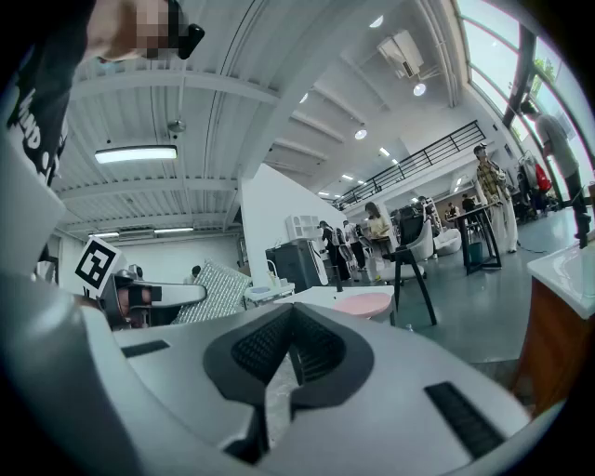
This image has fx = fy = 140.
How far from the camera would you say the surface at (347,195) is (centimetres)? 682.9 cm.
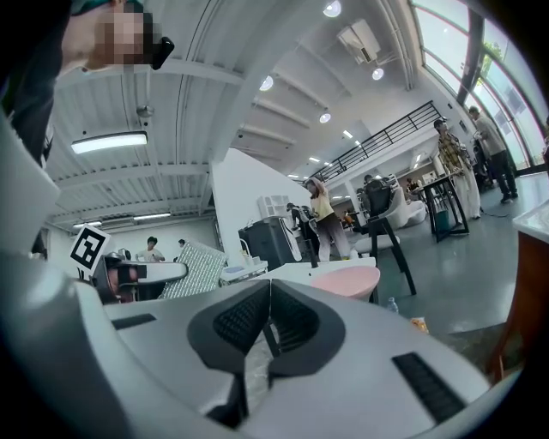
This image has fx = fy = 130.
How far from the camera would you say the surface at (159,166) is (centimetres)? 186.9 cm.
